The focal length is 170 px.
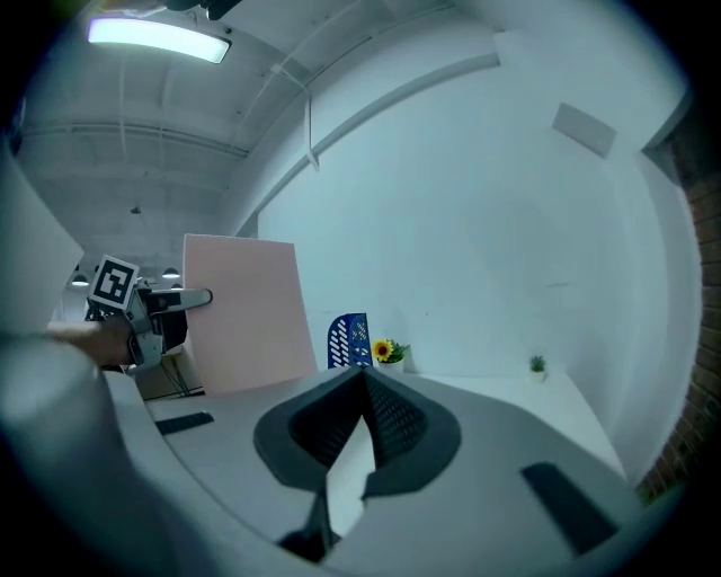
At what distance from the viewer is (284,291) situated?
344 mm

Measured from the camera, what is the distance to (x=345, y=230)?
0.859 m

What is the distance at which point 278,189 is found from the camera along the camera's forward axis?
130.2 centimetres

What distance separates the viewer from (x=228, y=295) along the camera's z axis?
0.259 m

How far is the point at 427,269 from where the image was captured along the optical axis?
2.039 ft

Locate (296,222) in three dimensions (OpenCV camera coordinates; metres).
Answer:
(-0.465, -0.449, 1.132)

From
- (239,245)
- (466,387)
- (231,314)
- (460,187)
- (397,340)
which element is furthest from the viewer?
(397,340)

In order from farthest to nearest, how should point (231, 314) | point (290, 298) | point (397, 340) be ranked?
1. point (397, 340)
2. point (290, 298)
3. point (231, 314)

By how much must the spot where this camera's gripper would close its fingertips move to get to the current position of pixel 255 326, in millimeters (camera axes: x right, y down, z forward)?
(-193, 24, 178)

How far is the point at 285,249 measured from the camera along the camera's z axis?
0.362 m

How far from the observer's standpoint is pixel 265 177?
1.411m

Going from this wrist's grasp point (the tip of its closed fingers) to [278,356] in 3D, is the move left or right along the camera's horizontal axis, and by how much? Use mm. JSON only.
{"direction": "left", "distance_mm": 159}

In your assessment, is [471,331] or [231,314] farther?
[471,331]

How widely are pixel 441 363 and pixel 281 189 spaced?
1677 mm

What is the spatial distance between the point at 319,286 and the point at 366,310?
356mm

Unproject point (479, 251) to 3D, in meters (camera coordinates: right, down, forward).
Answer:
(0.400, -0.114, 0.509)

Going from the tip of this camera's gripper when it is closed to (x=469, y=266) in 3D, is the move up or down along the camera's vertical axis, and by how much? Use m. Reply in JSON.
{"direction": "up", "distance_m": 0.118}

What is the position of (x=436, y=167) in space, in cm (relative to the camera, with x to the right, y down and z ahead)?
(29.9, -47.3, 57.1)

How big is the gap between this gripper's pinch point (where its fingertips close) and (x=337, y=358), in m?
0.420

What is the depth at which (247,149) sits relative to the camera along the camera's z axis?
1781 millimetres

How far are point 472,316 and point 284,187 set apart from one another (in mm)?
1577

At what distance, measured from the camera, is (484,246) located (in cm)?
49.6

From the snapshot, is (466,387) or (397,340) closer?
(466,387)

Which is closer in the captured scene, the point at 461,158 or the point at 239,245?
the point at 239,245

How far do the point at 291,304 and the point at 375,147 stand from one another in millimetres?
868

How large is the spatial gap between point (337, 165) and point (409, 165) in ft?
1.555

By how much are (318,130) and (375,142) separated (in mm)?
537
